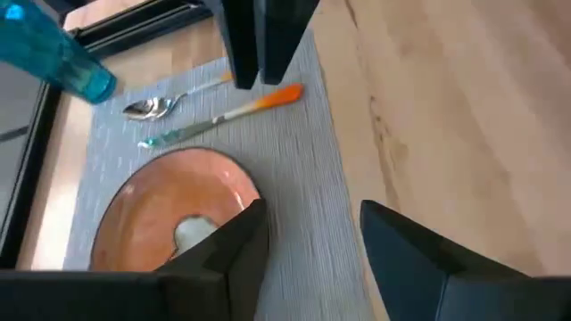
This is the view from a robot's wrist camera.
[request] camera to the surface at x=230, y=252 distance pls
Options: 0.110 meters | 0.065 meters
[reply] 0.065 meters
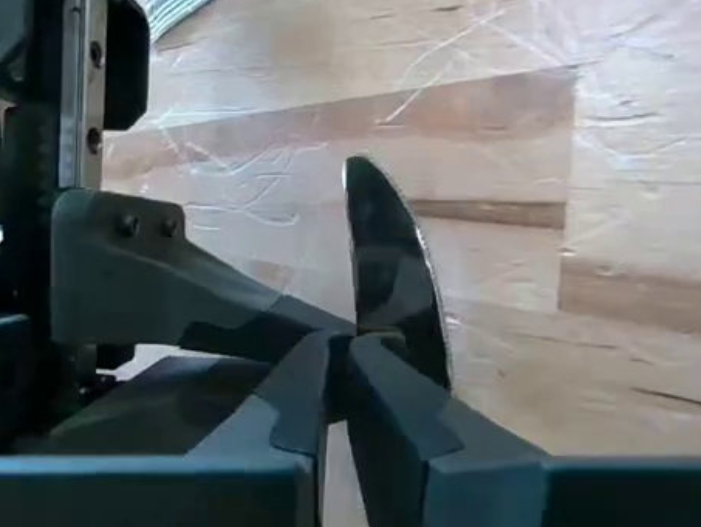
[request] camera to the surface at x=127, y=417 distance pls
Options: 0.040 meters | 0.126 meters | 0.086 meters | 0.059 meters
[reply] 0.086 meters
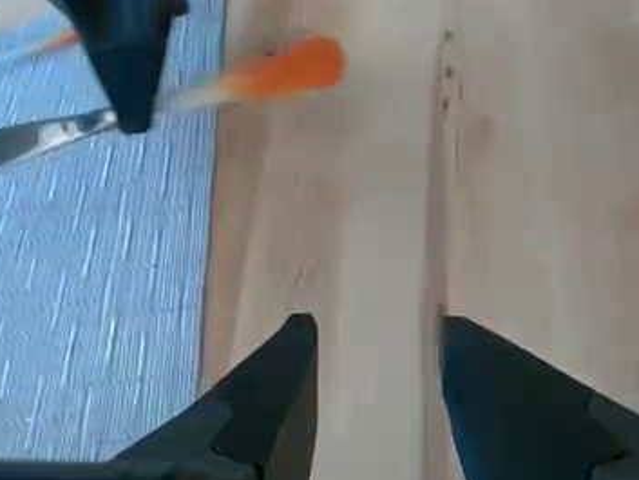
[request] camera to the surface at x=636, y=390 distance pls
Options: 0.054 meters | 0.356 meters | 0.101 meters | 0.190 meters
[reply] 0.190 meters
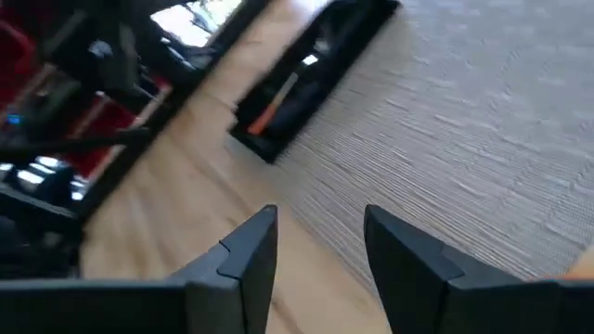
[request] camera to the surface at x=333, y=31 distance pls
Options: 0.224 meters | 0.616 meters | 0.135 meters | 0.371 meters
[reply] 0.371 meters
